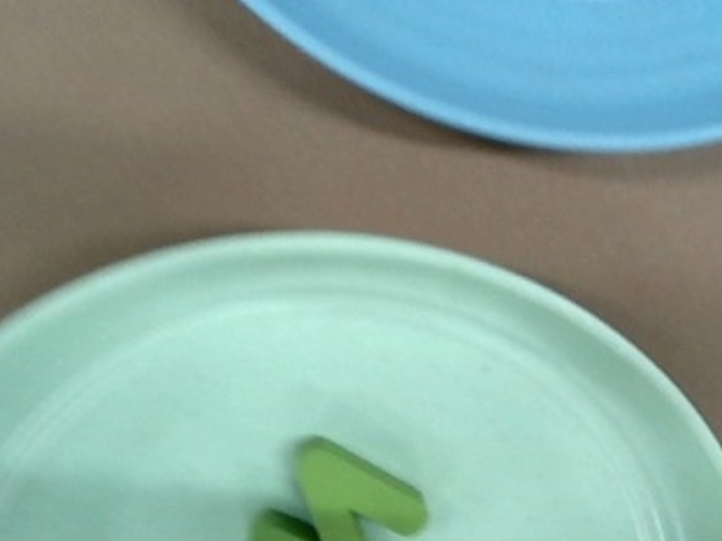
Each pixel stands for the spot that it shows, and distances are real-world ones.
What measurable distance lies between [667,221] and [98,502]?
0.448 ft

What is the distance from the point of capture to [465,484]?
196 millimetres

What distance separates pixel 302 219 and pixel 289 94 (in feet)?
0.08

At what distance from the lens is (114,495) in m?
0.20

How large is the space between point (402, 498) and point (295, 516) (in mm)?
25

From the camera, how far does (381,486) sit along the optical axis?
19.2 centimetres

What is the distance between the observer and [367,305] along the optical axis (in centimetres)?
18.3

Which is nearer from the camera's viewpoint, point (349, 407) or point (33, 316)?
point (33, 316)

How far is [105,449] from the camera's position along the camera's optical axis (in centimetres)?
19.5

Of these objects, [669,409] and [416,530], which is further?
[416,530]

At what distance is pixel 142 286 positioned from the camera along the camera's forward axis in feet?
0.57

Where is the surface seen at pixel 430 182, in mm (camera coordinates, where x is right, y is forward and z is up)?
(15, 190, 18)

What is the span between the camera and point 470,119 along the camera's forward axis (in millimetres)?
162

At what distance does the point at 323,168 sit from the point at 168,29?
0.131 ft

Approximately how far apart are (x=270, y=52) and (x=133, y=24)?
0.03m

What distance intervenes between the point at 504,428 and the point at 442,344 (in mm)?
24

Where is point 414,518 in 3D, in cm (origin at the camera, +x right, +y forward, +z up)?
(1.2, 19.3, -5.4)

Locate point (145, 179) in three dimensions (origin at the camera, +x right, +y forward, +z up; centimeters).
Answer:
(-4.3, 19.1, 1.8)

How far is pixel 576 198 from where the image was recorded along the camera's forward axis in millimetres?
189

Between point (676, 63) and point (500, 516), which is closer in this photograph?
point (676, 63)

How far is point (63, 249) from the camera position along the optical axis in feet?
0.64
